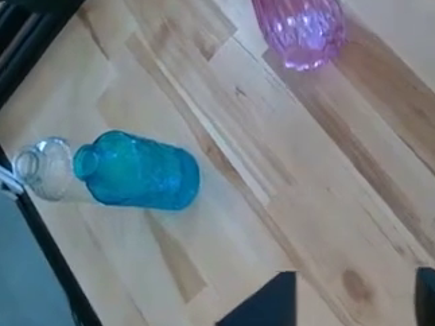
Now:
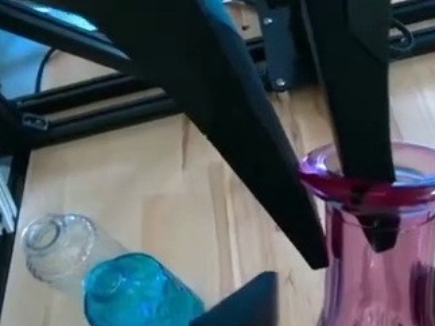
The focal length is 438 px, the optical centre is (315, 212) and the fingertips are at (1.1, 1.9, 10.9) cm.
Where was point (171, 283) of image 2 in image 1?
[142, 142]
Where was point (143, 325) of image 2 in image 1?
[145, 187]
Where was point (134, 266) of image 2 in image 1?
[106, 145]
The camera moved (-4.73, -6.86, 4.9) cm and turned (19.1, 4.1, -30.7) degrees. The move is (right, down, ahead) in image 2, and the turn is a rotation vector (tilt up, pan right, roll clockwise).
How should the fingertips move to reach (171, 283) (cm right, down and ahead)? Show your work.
In image 1: (142, 142)
Lens distortion: small
With the camera's turn undone = (142, 142) rotated by (-19.1, -4.1, 30.7) degrees = (134, 195)
Disparity in y = 195 - 283 = -88 px
Pixels from centre = 195 - 212 = -17 px
Depth = (focal length * move down - pixels from centre * move ahead) / disparity = (438 * (-6.86) - (-17) * 4.9) / (-88) = (-3004.68 - (-83.3)) / (-88) = -2921.38 / (-88) = 33.2 cm
Right of the camera = (x - centre x) * depth / focal length = (171 - 315) * 33.2 / 438 = -10.9 cm
Down from the camera = (y - centre y) * depth / focal length = (283 - 212) * 33.2 / 438 = 5.4 cm
From the fingertips = (right, down, depth) - fingertips = (-10.9, 5.4, 33.2) - (1.1, 1.9, 10.9) = (-12.0, 3.5, 22.3) cm
Between the fingers? no
